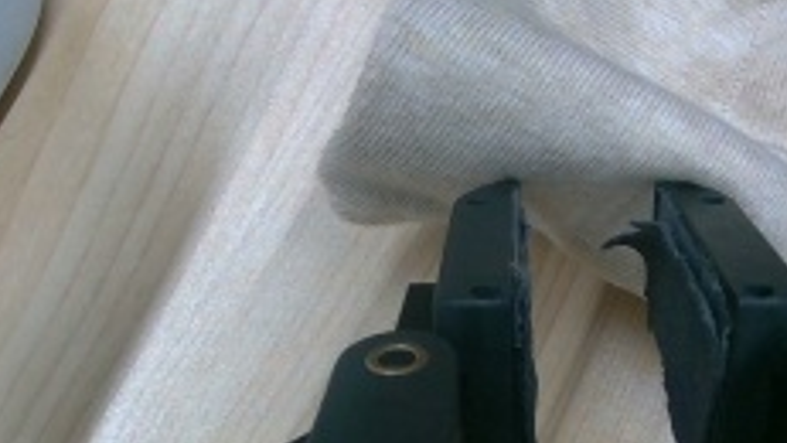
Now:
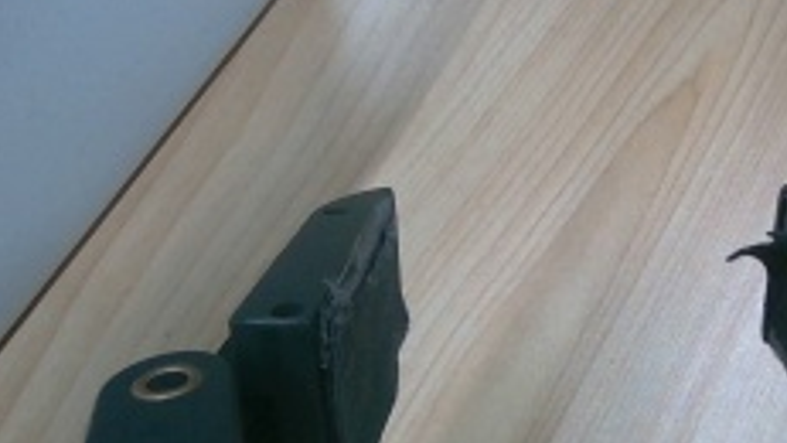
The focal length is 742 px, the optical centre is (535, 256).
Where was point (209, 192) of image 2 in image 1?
out of view
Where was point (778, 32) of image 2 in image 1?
hidden
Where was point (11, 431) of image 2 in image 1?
out of view
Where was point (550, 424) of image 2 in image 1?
out of view
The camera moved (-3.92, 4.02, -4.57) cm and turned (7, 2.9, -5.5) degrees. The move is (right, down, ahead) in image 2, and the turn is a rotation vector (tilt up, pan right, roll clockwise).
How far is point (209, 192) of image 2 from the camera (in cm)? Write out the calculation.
Match in image 1: out of view, so can't triangulate
Depth ≈ 17.0 cm
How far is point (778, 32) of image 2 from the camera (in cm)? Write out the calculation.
Match in image 1: hidden, so can't triangulate
Depth ≈ 20.3 cm
